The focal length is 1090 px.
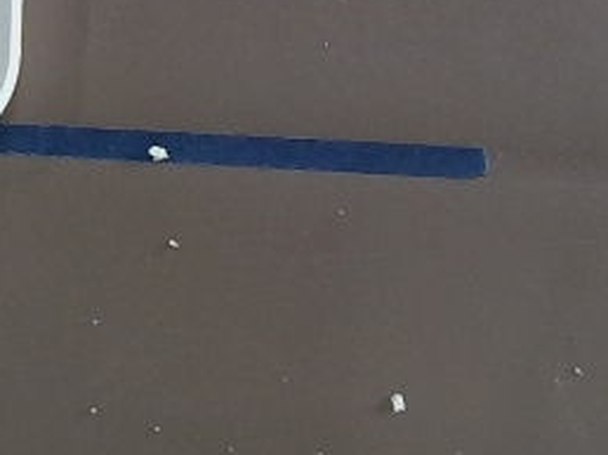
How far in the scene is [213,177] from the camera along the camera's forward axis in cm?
33.7

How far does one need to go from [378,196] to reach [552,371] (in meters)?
0.074

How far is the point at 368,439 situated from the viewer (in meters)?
0.333

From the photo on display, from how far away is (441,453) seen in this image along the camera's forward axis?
331 millimetres

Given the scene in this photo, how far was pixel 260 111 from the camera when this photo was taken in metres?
0.336

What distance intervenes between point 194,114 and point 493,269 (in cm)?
10.3

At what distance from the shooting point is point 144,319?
338 mm

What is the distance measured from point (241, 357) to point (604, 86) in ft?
0.451

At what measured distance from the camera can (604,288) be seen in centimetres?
32.8

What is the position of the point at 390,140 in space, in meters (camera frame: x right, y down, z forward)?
(0.026, -0.027, 0.333)

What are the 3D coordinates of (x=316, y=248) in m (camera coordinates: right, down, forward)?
(0.004, 0.006, 0.334)

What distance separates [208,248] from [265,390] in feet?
0.153

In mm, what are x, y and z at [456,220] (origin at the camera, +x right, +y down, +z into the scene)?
(46, -2, 331)

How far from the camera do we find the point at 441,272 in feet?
1.087

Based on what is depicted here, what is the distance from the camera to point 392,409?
1.090ft

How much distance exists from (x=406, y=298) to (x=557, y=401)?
0.179 feet

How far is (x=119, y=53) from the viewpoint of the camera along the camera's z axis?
0.339m
